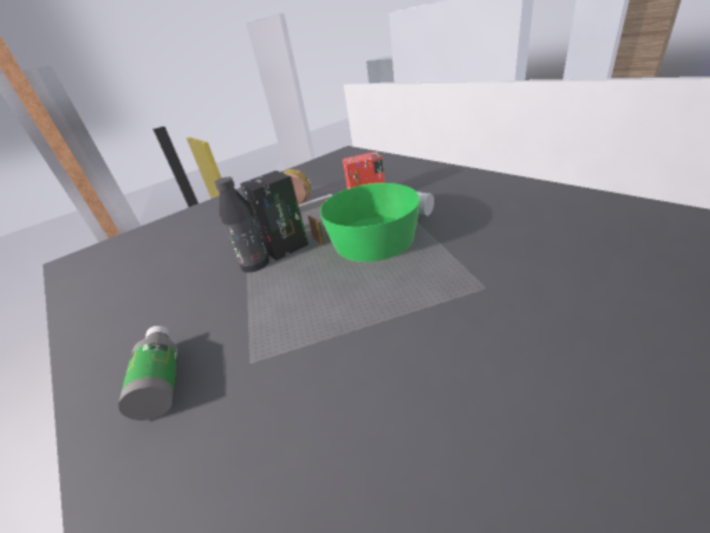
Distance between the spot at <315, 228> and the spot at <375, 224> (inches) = 4.8
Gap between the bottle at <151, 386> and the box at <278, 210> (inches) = 8.9
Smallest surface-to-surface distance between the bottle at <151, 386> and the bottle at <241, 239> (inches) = 7.0
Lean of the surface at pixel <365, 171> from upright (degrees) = 0
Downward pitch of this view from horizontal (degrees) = 34
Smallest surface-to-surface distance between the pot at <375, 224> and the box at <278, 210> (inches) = 1.6
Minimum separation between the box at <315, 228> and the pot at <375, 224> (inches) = 0.3
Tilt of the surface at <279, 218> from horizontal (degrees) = 90
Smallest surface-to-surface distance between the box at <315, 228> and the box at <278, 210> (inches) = 0.7
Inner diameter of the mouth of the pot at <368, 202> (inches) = 7.0
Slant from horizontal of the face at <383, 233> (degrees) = 81
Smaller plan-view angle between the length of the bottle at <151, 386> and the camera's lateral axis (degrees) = 70
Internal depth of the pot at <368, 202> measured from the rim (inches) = 2.7
